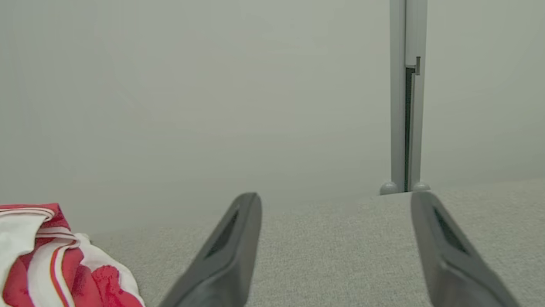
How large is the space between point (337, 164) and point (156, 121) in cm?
36.1

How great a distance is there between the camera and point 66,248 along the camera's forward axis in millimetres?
346

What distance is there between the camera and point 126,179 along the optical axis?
0.824m

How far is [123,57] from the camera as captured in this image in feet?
2.440

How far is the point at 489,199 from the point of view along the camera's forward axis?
0.417 m

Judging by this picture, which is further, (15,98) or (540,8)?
(15,98)

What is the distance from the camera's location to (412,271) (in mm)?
306

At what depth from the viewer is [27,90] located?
0.777 metres

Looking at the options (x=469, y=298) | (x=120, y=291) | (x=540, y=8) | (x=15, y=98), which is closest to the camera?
(x=469, y=298)

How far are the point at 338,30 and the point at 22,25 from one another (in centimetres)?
55.0

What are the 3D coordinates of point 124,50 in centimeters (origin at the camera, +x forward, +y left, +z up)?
(73.9, 25.9, 18.2)

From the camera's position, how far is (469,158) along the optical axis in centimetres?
73.7

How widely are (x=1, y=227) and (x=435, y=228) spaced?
0.342 metres

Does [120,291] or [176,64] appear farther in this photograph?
[176,64]

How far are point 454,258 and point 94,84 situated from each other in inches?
31.22

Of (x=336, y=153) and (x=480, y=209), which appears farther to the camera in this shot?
(x=336, y=153)

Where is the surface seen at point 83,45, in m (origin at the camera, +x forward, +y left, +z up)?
(0.742, 0.327, 0.190)

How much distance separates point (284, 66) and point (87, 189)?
473 mm

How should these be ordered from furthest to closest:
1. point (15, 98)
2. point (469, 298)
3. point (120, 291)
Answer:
point (15, 98)
point (120, 291)
point (469, 298)

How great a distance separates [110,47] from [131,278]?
0.510m

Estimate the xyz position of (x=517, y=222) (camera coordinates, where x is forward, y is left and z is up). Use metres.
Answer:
(0.353, -0.255, -0.072)

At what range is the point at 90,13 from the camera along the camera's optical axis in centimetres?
72.3

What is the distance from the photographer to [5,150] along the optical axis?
2.690 ft
